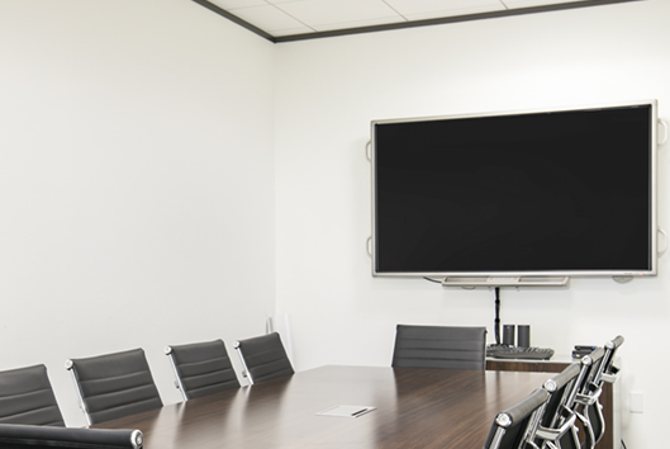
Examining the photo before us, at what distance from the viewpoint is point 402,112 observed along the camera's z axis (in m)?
6.71

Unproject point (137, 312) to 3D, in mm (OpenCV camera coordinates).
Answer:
(-1088, 483, 5105)

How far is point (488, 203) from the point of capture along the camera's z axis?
6.29 metres

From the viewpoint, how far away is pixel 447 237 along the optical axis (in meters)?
6.36

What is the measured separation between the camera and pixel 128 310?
502 centimetres

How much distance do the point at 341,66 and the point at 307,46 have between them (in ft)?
1.05

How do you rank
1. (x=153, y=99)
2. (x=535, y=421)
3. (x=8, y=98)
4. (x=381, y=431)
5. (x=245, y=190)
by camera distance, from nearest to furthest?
1. (x=535, y=421)
2. (x=381, y=431)
3. (x=8, y=98)
4. (x=153, y=99)
5. (x=245, y=190)

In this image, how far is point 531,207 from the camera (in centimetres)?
621

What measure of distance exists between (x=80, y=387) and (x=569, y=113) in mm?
3941

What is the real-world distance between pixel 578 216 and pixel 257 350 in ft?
8.35

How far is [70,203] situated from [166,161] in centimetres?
102

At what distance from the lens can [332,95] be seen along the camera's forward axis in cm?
690

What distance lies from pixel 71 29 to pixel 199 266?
1.77m

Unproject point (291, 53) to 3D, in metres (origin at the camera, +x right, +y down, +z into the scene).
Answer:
(-0.33, -1.25, 7.04)

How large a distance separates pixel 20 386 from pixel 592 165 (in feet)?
13.6

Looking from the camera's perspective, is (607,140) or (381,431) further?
(607,140)

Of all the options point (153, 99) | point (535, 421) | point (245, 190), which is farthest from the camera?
point (245, 190)

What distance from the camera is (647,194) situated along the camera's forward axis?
598cm

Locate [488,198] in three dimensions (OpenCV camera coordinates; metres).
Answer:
(0.98, -0.16, 6.30)

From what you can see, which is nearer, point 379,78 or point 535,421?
point 535,421

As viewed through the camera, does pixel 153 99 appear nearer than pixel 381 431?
No

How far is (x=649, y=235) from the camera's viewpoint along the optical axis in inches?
235

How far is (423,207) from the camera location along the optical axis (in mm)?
6427
